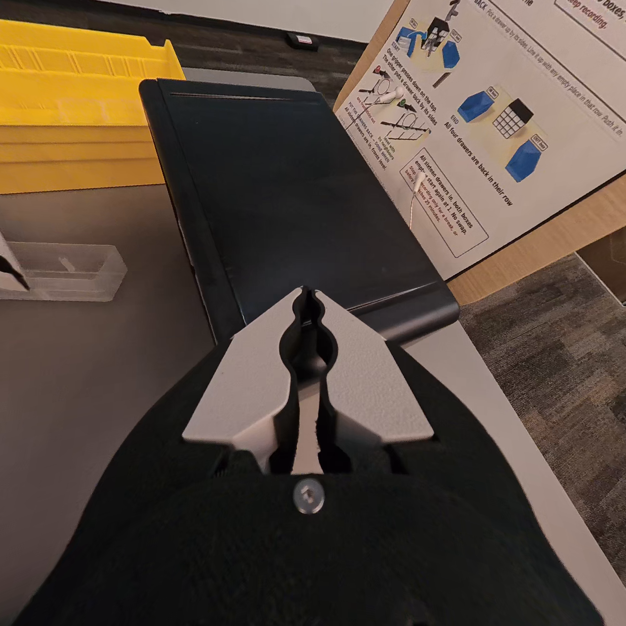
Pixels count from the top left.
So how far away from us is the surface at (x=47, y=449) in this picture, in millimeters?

258 millimeters

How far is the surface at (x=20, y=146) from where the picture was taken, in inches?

12.3 inches

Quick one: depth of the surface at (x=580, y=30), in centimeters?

19.4 centimeters

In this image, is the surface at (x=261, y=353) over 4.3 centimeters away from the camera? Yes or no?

yes

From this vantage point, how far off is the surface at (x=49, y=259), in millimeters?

322 millimeters

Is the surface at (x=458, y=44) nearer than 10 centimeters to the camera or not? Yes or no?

no

